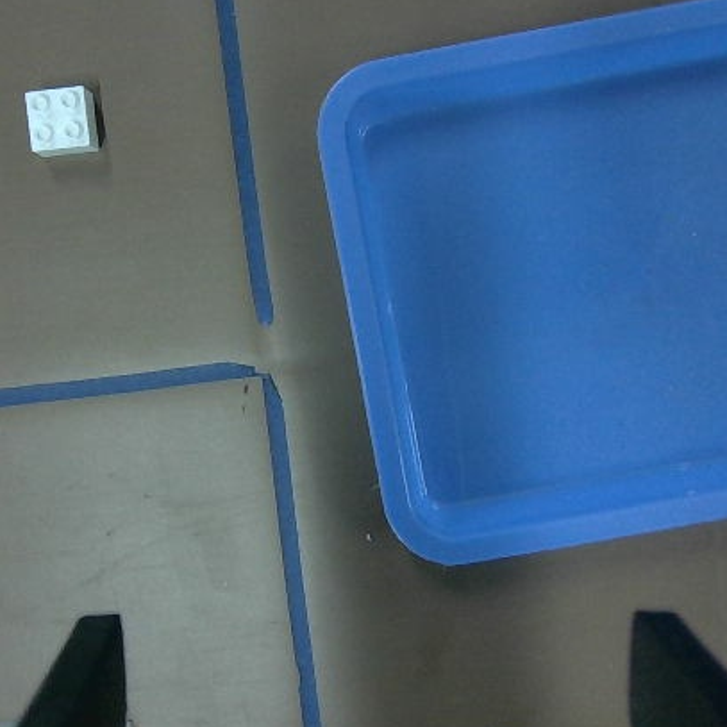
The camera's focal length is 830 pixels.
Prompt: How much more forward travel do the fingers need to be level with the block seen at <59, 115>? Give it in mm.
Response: The block seen at <59, 115> is 300 mm ahead.

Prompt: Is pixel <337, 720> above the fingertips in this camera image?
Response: No.

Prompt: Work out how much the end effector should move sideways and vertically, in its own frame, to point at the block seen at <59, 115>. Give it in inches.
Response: Move 6.0 in to the left and 5.4 in up.

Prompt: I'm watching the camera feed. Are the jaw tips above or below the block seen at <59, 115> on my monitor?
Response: In the photo, the jaw tips are below the block seen at <59, 115>.

